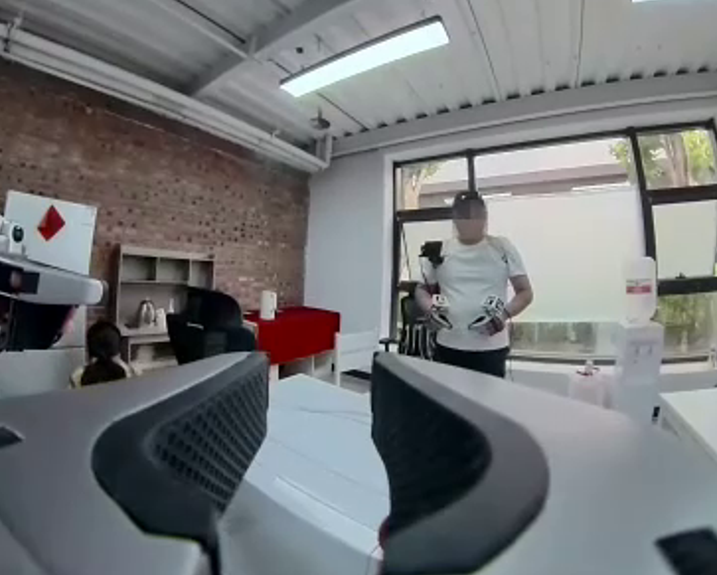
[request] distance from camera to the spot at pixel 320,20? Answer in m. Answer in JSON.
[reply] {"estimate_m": 1.29}
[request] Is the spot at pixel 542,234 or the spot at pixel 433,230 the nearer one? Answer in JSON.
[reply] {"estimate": "spot at pixel 542,234"}
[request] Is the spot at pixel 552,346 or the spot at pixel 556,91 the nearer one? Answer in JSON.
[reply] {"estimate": "spot at pixel 556,91"}
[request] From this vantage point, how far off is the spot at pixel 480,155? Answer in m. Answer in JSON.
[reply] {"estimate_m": 3.03}
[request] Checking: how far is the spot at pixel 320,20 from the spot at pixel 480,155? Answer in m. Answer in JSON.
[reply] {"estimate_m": 2.37}
